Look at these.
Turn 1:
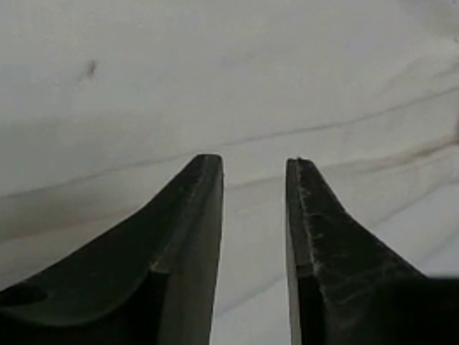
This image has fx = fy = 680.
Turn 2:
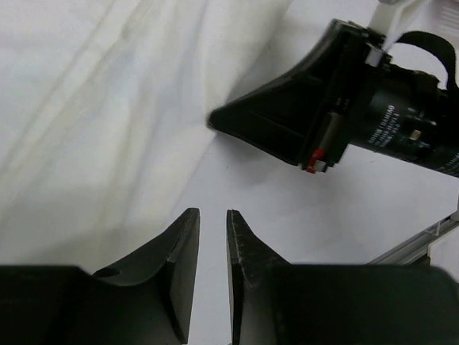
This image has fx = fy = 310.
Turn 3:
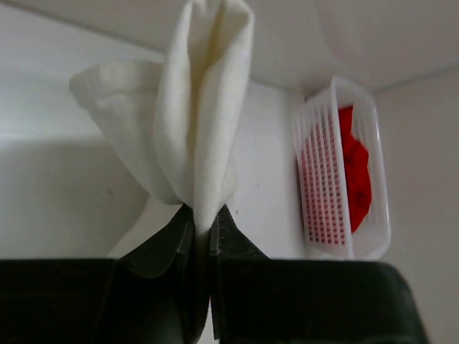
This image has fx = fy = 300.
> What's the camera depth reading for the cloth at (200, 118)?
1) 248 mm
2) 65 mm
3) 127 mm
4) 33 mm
3
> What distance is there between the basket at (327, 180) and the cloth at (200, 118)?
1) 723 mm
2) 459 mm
2
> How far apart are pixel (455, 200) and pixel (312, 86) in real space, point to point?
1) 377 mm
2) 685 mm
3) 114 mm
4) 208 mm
1
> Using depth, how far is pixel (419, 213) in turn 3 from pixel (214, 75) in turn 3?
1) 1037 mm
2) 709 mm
2
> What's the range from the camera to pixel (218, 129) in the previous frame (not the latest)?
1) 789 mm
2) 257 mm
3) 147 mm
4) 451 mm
2
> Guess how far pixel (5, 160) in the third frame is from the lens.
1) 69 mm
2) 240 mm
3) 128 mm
2
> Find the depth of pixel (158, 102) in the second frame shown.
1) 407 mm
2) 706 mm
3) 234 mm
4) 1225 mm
3
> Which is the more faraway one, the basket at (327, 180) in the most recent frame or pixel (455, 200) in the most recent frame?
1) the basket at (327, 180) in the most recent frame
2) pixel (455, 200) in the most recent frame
2
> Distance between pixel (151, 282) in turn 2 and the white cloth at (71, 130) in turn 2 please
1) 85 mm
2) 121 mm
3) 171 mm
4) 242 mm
3
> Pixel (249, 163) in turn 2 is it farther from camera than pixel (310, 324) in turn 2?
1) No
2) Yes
2
